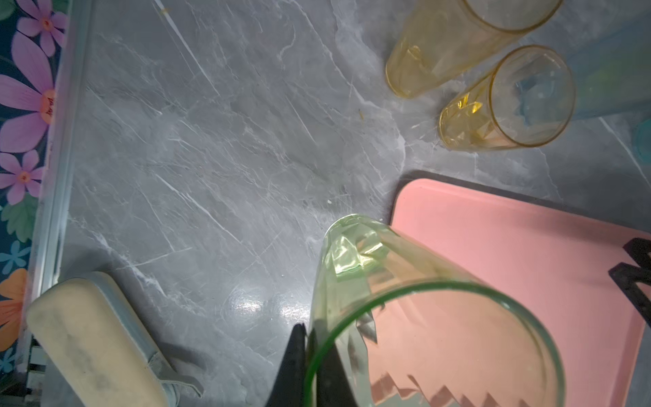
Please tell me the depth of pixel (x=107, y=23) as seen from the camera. I'd say 24.8 centimetres.
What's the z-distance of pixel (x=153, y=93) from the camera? Its depth is about 25.7 centimetres.
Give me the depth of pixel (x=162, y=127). Around 25.9 centimetres.
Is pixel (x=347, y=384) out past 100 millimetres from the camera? no
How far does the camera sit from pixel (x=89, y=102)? I'd estimate 24.8 centimetres.
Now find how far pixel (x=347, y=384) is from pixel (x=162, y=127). Just about 30.7 centimetres.
